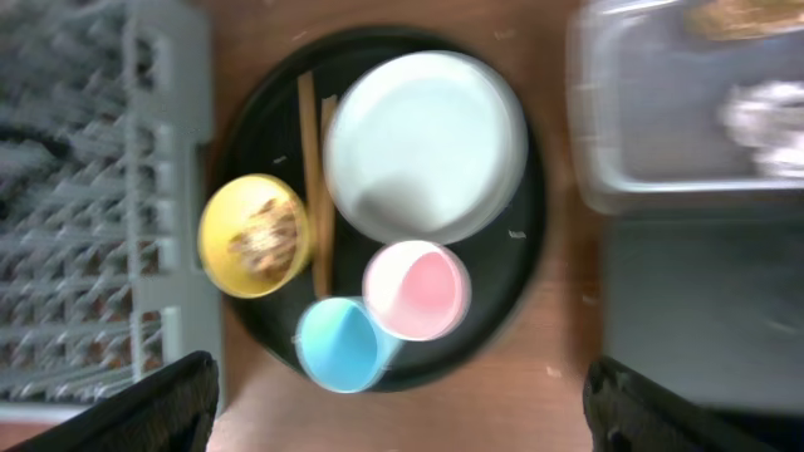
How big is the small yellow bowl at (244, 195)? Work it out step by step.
Physical span ≈ 12.1 cm
Edge pixels: (235, 180), (272, 292)
Apparent span = √((272 - 235)² + (292 - 180)²) = 118 px
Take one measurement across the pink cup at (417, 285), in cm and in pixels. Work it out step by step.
Physical span ≈ 7.6 cm
Edge pixels: (417, 241), (417, 340)
Apparent span = 340 - 241 = 99 px
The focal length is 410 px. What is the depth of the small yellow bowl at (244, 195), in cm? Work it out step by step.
Distance from the camera = focal length · physical span / apparent span = 410 · 12.1 / 118 = 42.0 cm
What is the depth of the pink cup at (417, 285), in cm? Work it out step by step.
Distance from the camera = focal length · physical span / apparent span = 410 · 7.6 / 99 = 31.5 cm
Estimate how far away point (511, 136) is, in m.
0.368
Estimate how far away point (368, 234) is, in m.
0.396
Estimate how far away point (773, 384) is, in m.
0.312
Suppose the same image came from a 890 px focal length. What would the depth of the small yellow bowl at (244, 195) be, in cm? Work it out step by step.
Distance from the camera = focal length · physical span / apparent span = 890 · 12.1 / 118 = 91.3 cm
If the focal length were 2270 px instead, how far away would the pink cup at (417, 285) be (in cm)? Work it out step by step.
Distance from the camera = focal length · physical span / apparent span = 2270 · 7.6 / 99 = 174.3 cm
